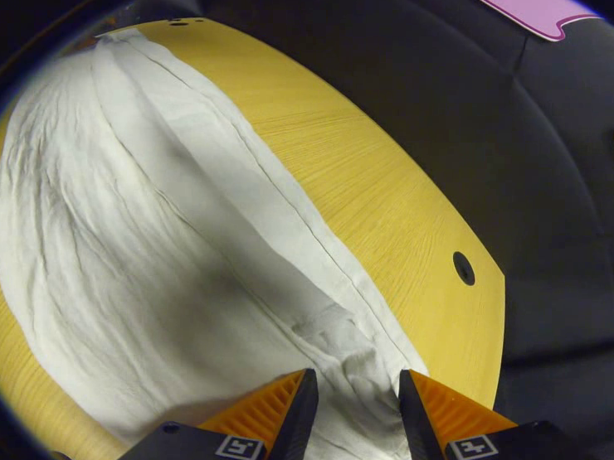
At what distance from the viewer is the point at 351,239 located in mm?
234

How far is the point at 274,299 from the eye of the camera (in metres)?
0.15

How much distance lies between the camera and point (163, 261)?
0.428ft

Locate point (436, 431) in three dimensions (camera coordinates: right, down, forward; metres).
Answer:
(0.041, 0.078, 0.057)

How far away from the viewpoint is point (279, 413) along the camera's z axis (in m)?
0.08

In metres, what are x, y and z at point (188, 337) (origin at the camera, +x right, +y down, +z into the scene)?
(-0.061, 0.057, 0.113)

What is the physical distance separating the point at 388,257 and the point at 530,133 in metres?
0.36

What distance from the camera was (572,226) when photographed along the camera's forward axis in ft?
1.05

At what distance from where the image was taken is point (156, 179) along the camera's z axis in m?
0.15

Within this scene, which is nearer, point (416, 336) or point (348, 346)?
point (348, 346)

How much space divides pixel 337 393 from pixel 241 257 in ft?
0.35

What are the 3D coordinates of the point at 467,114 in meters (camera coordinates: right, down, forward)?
(0.263, -0.242, 0.363)

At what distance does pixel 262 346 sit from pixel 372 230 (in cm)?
17.3

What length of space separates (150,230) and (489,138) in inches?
19.51

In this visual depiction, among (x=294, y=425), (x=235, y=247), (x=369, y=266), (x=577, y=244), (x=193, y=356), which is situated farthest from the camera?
(x=577, y=244)

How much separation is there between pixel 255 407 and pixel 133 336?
0.226 feet

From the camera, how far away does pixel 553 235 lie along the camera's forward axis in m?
0.36

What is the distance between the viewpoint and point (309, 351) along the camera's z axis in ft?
0.46

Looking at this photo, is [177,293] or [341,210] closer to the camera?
[177,293]

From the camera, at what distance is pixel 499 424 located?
0.164 ft

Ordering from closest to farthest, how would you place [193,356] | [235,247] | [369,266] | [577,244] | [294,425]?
[294,425], [193,356], [235,247], [369,266], [577,244]

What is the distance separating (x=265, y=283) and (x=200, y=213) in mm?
64

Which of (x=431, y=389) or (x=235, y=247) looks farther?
(x=235, y=247)
